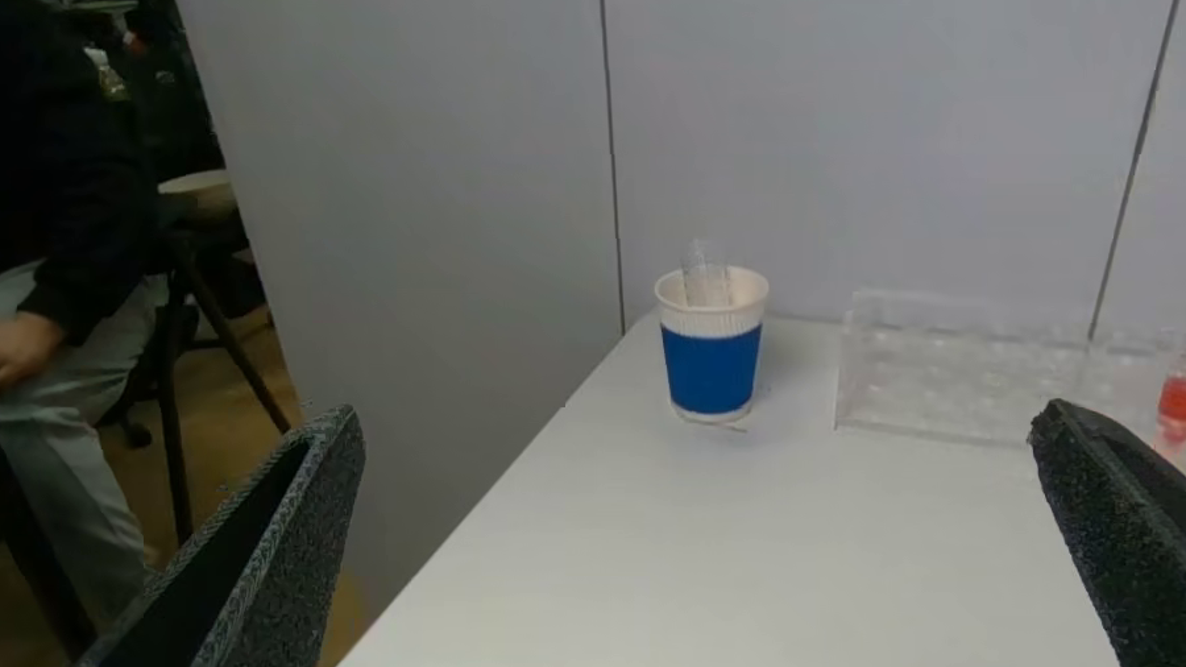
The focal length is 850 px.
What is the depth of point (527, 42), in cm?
70.3
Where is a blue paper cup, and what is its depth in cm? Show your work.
Pixel: (710, 336)
Opposite edges: (663, 349), (759, 342)
Size in the image = sqrt((759 - 663)^2 + (349 - 342)^2) = 96 px
Physical size ≈ 6.5 cm
Distance from the camera = focal length * physical size / size in the image = 850 * 6.5 / 96 = 57.6 cm
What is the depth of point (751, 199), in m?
0.71
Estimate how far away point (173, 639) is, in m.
0.08
